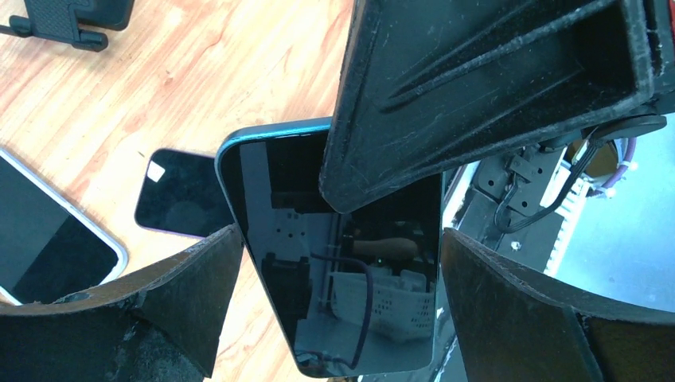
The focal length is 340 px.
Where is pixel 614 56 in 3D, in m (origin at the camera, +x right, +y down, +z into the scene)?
(0.054, -0.028, 0.068)

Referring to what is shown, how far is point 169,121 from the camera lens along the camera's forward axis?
0.31m

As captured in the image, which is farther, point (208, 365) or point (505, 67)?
point (208, 365)

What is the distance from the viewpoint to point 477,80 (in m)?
0.08

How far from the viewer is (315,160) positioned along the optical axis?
0.10 meters

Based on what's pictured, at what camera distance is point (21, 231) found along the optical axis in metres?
0.27

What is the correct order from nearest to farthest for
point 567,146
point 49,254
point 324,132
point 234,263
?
1. point 324,132
2. point 234,263
3. point 49,254
4. point 567,146

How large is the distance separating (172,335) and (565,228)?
37.6cm

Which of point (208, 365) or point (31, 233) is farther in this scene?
point (31, 233)

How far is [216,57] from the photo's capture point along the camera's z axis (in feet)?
1.06

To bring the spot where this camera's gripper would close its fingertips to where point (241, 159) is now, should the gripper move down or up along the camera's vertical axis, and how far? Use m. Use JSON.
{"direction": "up", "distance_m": 0.028}

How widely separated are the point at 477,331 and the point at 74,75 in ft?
1.22

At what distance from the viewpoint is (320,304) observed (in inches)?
5.91

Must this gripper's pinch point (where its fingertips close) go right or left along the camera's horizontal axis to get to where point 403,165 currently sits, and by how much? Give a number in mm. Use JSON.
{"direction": "right", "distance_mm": 18}

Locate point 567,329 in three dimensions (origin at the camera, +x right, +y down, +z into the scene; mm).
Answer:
(44, 27, 67)

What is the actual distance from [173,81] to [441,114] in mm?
303

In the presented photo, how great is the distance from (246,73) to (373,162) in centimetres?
27.3

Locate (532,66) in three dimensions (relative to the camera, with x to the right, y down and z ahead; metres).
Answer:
(0.043, -0.029, 0.078)

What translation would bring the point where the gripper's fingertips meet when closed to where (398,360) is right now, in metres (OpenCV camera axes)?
(0.029, 0.067, 0.024)

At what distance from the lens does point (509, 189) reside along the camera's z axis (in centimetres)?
34.0

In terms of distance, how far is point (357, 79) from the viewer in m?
0.08

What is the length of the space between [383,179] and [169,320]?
67mm

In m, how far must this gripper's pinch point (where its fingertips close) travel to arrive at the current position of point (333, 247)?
0.02

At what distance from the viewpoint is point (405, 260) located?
0.426ft

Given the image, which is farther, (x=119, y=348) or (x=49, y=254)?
(x=49, y=254)

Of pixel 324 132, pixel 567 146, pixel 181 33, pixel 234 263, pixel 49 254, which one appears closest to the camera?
pixel 324 132

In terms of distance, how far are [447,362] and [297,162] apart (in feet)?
0.92
